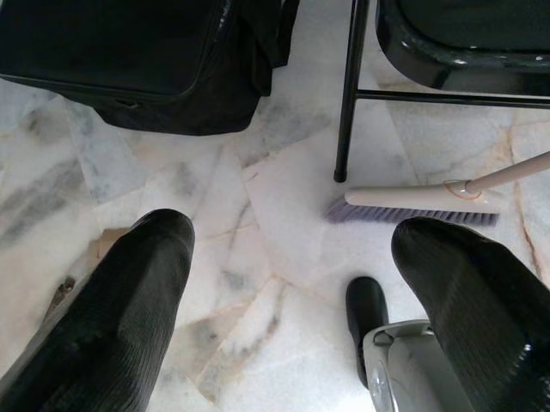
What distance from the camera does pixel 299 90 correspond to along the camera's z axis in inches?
27.95

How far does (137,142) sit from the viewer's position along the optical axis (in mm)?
758

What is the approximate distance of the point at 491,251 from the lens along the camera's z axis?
2.75 inches

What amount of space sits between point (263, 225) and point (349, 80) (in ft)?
1.07

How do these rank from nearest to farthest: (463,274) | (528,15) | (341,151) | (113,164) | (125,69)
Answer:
(463,274) < (528,15) < (125,69) < (341,151) < (113,164)

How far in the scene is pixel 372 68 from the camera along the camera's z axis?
2.283ft

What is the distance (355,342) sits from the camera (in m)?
0.61

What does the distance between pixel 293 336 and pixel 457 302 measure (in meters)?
0.62

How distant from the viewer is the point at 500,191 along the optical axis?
63.2 cm

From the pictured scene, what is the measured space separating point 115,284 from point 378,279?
0.63m

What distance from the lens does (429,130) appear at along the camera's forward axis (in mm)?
664

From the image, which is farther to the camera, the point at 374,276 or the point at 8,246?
the point at 8,246

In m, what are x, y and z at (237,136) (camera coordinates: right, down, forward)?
(-0.085, -0.150, 0.720)

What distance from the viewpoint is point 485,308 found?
0.06 m

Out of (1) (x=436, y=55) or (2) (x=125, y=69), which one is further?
(2) (x=125, y=69)

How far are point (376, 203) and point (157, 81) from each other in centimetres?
37.9

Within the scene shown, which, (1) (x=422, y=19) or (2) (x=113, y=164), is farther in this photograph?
(2) (x=113, y=164)

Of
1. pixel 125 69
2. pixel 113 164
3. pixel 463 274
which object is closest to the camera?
pixel 463 274

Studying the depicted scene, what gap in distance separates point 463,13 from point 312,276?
0.50 metres

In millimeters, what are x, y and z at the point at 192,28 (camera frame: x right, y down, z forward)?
(-119, -250, 476)

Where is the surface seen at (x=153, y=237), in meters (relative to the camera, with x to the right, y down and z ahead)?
(-0.029, 0.007, 0.079)

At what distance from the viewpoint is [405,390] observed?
0.26 m

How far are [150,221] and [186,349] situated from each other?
2.211 ft
